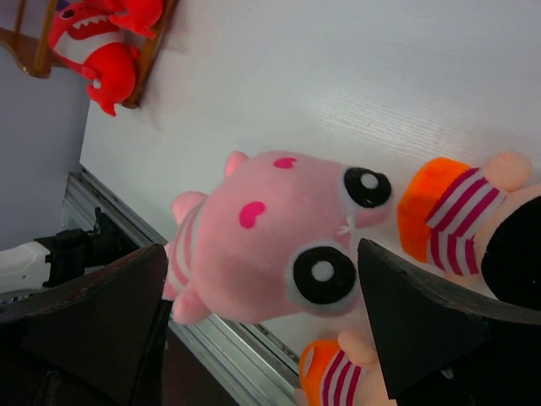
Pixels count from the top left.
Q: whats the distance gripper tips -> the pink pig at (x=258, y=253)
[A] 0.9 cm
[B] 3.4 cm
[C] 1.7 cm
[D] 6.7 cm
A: [B]
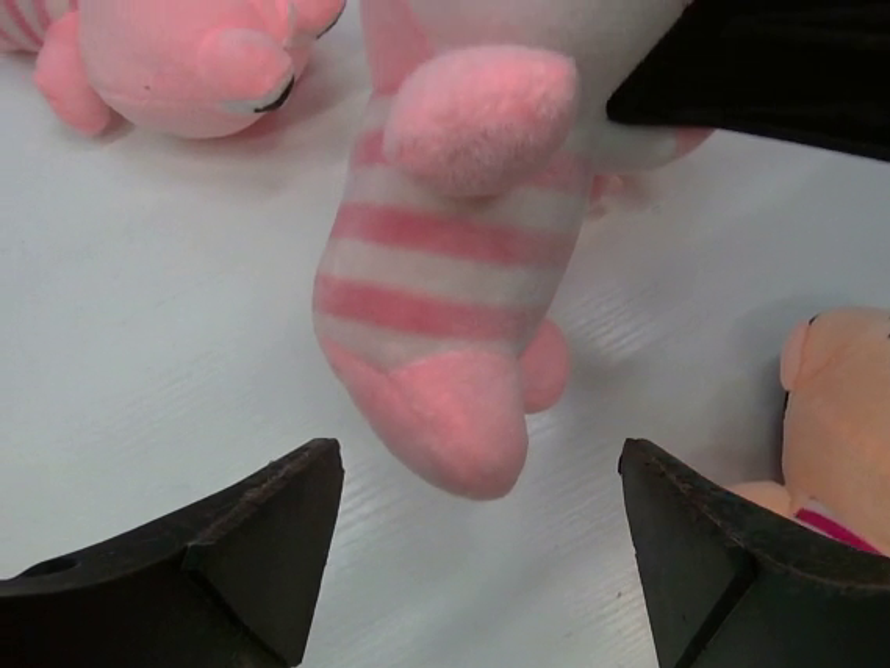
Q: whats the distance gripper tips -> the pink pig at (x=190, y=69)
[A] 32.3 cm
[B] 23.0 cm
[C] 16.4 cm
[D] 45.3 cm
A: [B]
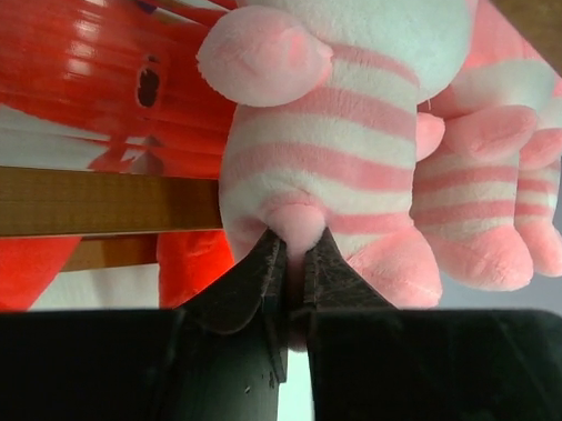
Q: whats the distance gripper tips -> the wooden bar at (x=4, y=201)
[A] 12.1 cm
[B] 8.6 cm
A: [B]
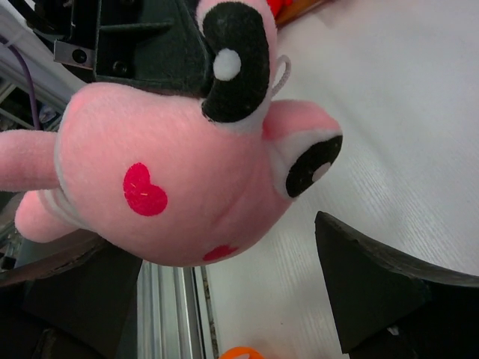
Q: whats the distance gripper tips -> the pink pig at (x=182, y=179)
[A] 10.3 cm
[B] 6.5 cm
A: [B]
